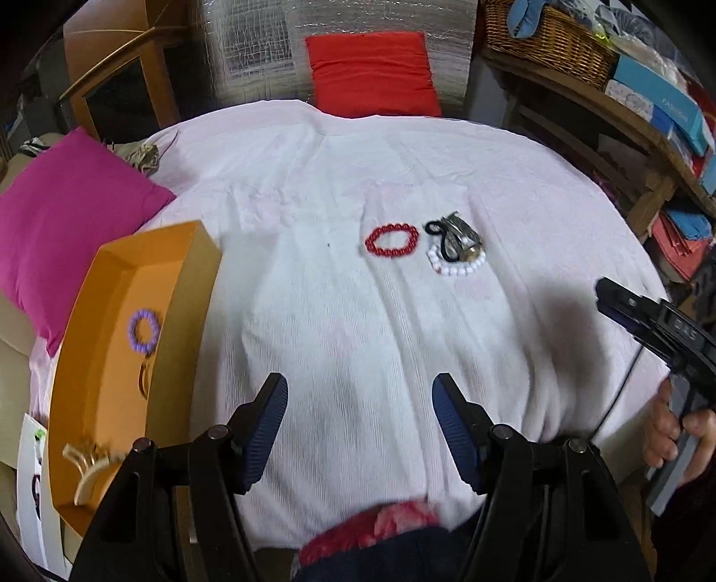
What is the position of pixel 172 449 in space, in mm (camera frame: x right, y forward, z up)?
(-61, 67, -47)

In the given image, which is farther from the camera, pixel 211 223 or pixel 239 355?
pixel 211 223

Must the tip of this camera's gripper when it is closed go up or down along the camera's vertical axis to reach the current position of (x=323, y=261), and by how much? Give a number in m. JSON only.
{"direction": "up", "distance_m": 0.086}

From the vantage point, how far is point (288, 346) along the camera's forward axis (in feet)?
0.799

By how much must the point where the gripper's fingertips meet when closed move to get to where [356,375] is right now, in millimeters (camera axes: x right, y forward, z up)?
(-1, 99, -23)

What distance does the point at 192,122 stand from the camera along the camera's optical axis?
501 mm

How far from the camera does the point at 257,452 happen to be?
76 mm

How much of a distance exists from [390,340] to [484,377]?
9.3 cm

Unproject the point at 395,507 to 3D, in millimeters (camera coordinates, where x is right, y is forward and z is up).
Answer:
(31, 182, -164)

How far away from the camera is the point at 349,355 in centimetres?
23.9

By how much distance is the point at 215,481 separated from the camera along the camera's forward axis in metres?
0.053

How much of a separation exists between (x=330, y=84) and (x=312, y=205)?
2.019 feet

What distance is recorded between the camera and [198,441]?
2.63 inches

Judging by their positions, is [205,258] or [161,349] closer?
[161,349]

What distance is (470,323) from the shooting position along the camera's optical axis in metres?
0.251

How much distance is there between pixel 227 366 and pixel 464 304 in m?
0.237

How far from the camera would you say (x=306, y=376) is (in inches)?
9.04

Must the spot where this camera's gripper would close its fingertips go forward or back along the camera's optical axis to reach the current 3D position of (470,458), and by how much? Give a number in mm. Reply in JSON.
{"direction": "back", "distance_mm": 60}

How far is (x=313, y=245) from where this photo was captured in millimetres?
315

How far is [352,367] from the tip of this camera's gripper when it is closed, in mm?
105

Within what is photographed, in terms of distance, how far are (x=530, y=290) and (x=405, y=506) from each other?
0.840 feet

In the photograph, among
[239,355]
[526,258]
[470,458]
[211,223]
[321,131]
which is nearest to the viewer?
[470,458]

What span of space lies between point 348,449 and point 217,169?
23.35 inches

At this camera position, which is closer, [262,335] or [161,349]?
[161,349]

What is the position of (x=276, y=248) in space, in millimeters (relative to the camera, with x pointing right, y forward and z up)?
(-97, 314, 71)

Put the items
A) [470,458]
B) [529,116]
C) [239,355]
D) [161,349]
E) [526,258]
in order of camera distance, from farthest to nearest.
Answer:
1. [529,116]
2. [526,258]
3. [239,355]
4. [161,349]
5. [470,458]

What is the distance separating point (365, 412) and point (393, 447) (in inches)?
1.48
